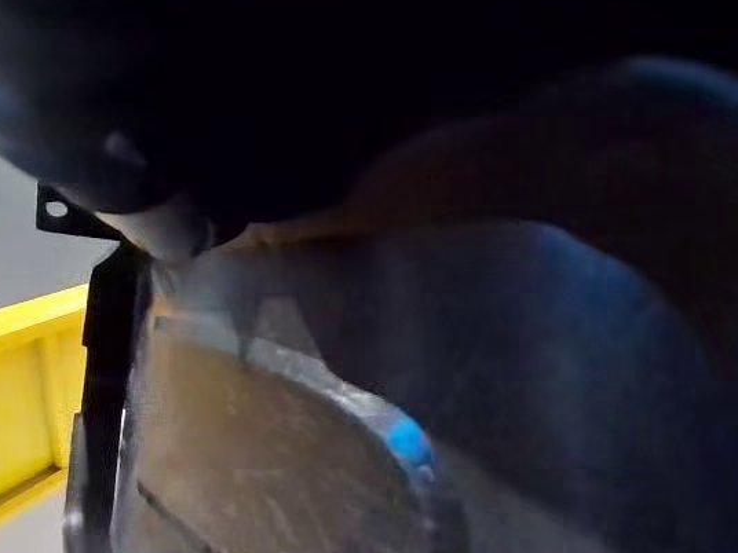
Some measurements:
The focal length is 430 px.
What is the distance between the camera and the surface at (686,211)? 9.5 centimetres
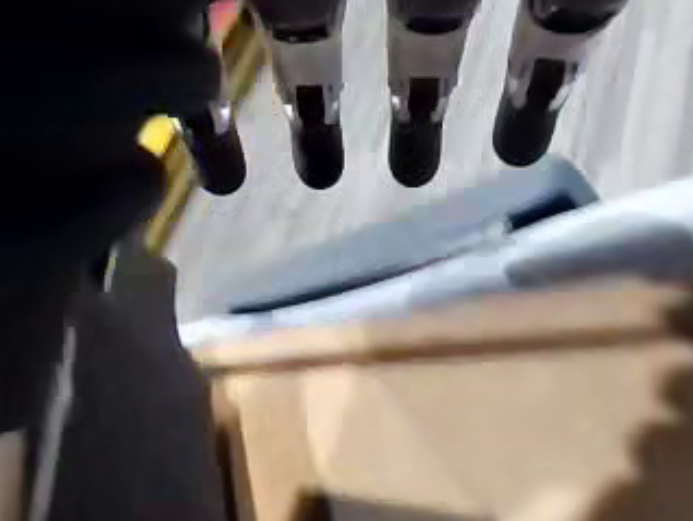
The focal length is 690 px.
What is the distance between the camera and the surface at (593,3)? 11.3 centimetres
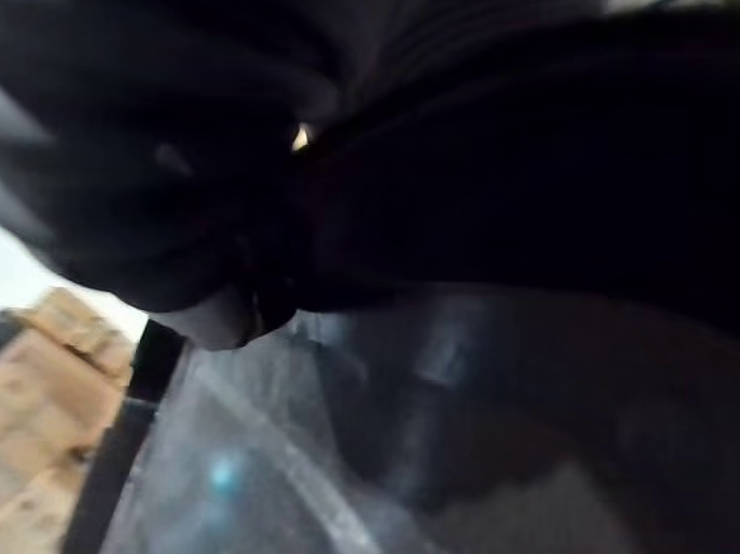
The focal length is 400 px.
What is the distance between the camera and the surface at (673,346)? 8.5 centimetres
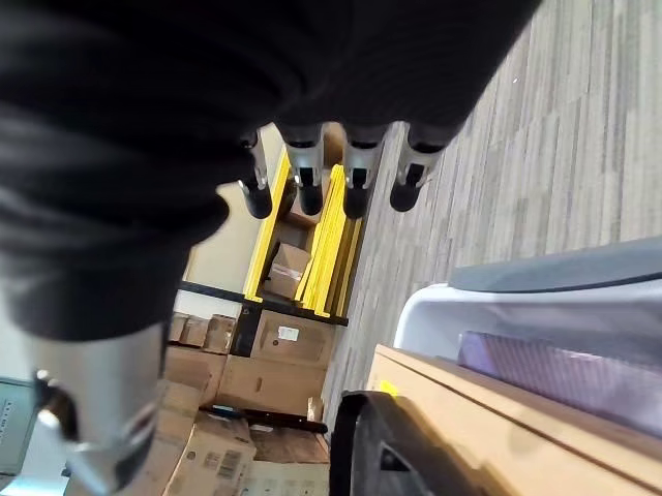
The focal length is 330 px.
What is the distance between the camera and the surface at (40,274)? 6.2 centimetres
